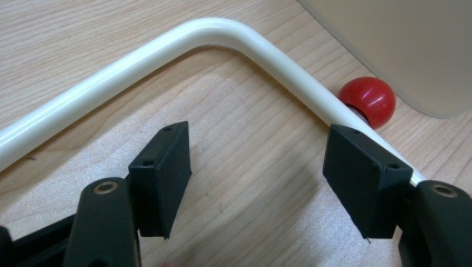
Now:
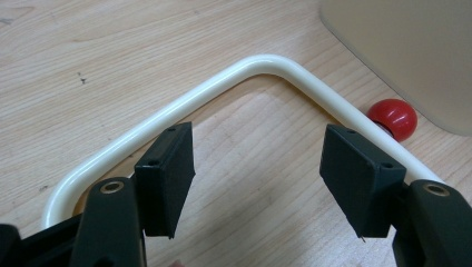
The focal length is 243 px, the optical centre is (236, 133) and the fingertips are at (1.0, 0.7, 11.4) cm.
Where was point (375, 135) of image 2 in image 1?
[348, 121]
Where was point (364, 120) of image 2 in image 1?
[335, 104]
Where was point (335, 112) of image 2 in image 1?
[300, 94]
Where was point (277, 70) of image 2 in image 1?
[231, 40]
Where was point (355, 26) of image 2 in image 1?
out of view
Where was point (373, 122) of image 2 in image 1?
[345, 106]
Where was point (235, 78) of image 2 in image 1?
[175, 48]
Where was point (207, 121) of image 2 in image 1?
[142, 108]
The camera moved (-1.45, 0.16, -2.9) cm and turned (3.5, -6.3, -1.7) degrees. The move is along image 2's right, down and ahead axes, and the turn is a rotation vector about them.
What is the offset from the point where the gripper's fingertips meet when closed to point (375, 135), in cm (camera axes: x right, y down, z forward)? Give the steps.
In image 1: (348, 121)
Lens distortion: small
Corrected for the turn = (348, 121) rotated by (-3.5, 6.3, 1.7) degrees = (382, 140)
Shift in x = 382 - 375 = 7 px, too small to triangulate
Depth by eye ~ 12.5 cm
Right of the camera = (x - centre x) * depth / focal length = (375 - 236) * 12.5 / 243 = 7.2 cm
Down from the camera = (y - centre y) * depth / focal length = (135 - 133) * 12.5 / 243 = 0.1 cm
From the fingertips = (right, down, depth) - fingertips = (7.2, 0.1, 12.5) - (1.0, 0.7, 11.4) = (6.2, -0.6, 1.1) cm
Is that point where the fingertips would close? no
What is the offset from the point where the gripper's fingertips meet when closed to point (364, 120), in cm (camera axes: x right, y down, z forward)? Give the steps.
In image 1: (335, 104)
Lens distortion: small
Corrected for the turn = (335, 104) rotated by (-3.5, 6.3, 1.7) degrees = (368, 121)
Shift in x = 368 - 364 = 4 px, too small to triangulate
Depth by eye ~ 12.7 cm
Right of the camera = (x - centre x) * depth / focal length = (364 - 236) * 12.7 / 243 = 6.7 cm
Down from the camera = (y - centre y) * depth / focal length = (120 - 133) * 12.7 / 243 = -0.7 cm
From the fingertips = (right, down, depth) - fingertips = (6.7, -0.7, 12.7) - (1.0, 0.7, 11.4) = (5.7, -1.4, 1.3) cm
Is that point where the fingertips would close? no
